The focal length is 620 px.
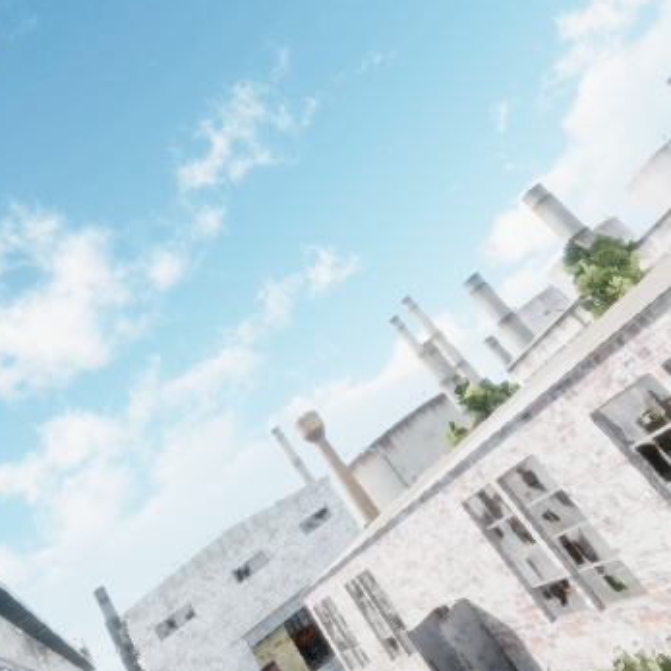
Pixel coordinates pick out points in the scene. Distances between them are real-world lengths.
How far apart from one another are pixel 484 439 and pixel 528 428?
1.60m

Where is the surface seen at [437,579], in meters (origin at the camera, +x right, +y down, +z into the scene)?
(2.93, 6.92, 19.01)

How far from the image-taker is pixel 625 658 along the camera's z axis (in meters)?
13.5

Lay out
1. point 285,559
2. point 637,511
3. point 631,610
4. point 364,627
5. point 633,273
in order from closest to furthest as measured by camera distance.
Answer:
point 637,511, point 631,610, point 364,627, point 633,273, point 285,559

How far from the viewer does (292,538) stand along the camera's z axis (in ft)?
170

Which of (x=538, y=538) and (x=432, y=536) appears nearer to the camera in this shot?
(x=538, y=538)

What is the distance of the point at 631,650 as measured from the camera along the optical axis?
43.8 ft

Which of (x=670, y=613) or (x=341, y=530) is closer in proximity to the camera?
(x=670, y=613)

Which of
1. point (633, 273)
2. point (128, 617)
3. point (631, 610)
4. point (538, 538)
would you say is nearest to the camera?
point (631, 610)

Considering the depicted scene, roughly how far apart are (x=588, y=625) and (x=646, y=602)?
2190 mm

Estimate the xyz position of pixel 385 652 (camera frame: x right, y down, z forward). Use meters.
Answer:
(1.88, 12.03, 25.55)

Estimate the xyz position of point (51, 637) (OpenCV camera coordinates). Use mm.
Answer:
(-7735, 8029, 17544)

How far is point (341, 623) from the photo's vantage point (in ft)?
97.4

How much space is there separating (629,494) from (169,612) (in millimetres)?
43449

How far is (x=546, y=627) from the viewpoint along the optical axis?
15.5 m

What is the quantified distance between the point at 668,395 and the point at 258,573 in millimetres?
42480

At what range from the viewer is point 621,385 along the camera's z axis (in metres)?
10.4

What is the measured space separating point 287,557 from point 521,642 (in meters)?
36.7

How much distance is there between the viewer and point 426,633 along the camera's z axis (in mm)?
19698

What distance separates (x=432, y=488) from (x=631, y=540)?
5.76 metres

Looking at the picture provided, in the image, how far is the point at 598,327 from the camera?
46.1 ft

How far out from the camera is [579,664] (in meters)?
15.1

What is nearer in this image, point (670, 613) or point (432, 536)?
point (670, 613)
